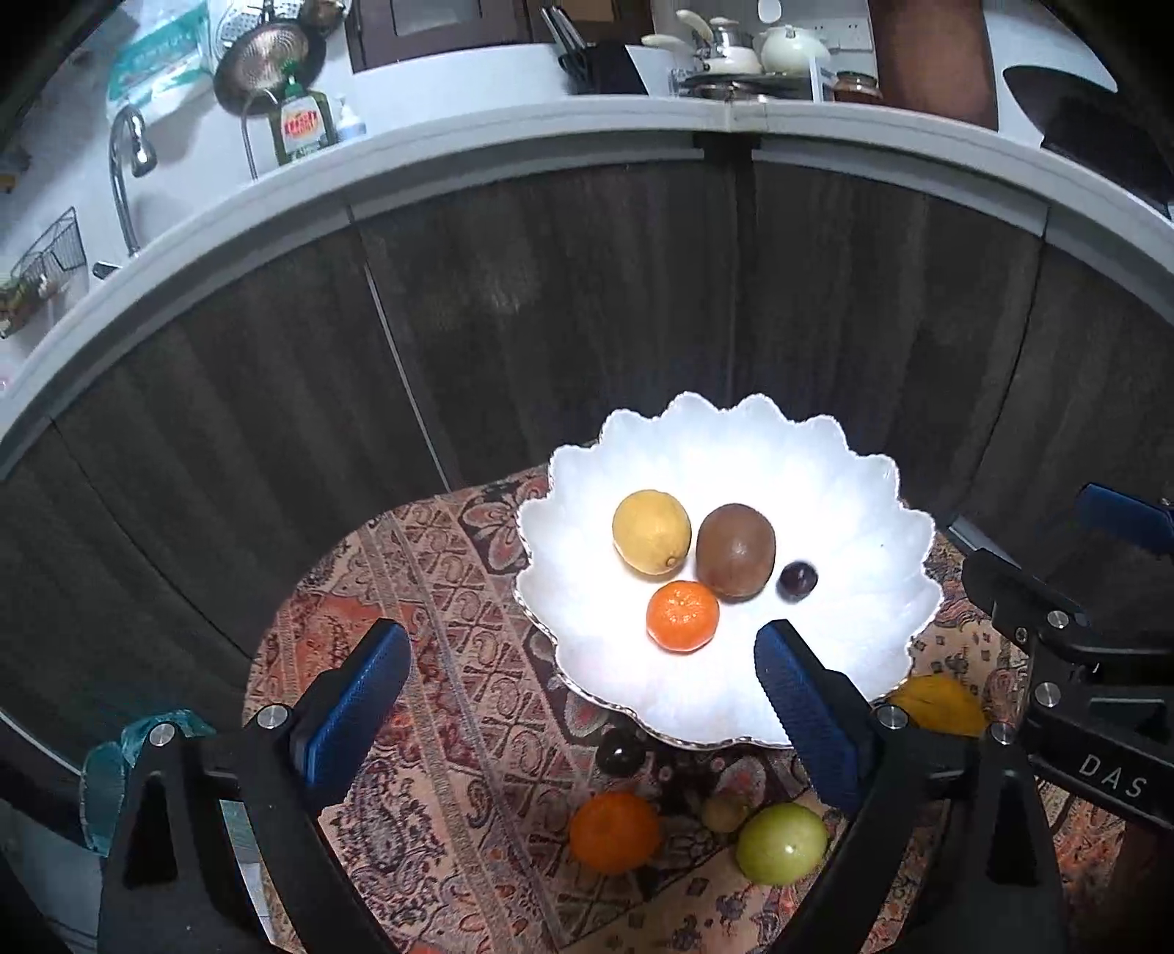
Question: Of the grey counter at 514,140 and the kiwi at 736,551, which is a longer way from the camera?
Answer: grey counter

Question: Tell me how far into the scene the yellow-orange fruit at 940,703 sits, measured from the camera. (Unit: cm) Leave out the unit.
Answer: 18.5

Question: What's the minimum gripper opening that fits around the lemon at 651,530? (Unit: cm) Leave out the unit.
Answer: 5.4

Question: Tell me the distance from the camera to the small brown fruit at 725,812. (Unit: cm) Leave out the unit.
Answer: 18.6

Question: Using depth, how far is the small brown fruit at 725,812 from the white scalloped bowl at 844,470? (Unit: cm) Leave out the unit.
Answer: 26.2

